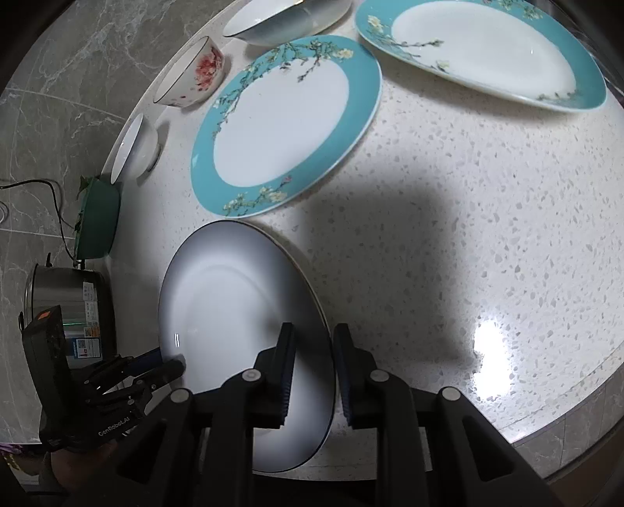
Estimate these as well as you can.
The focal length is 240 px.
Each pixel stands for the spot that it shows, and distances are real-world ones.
point (492, 148) → point (217, 128) length: 9 in
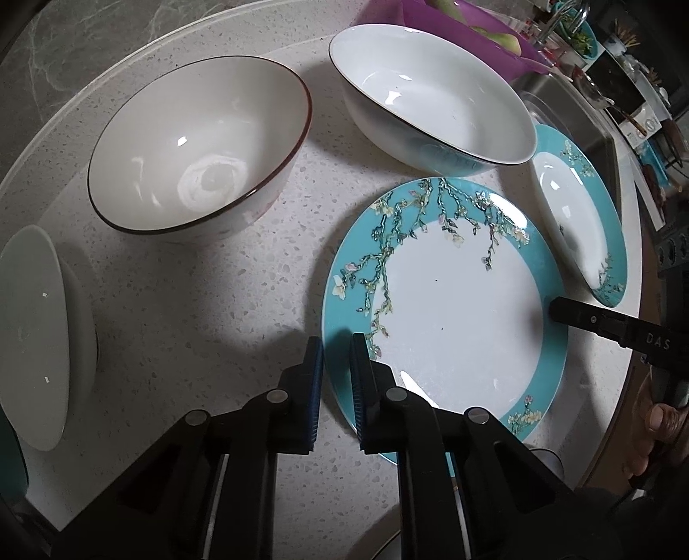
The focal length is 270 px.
point (453, 112) → point (223, 410) length: 12 in
